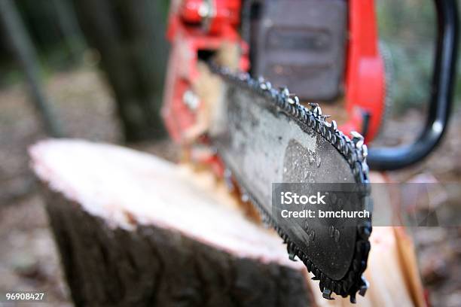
Q: I'd like to know the width of the chainsaw guide bar located at column 293, row 156.
A: 9.7cm wide.
Q: Am I right that the chainsaw chain located at column 352, row 158 is wider than 10cm?
A: No
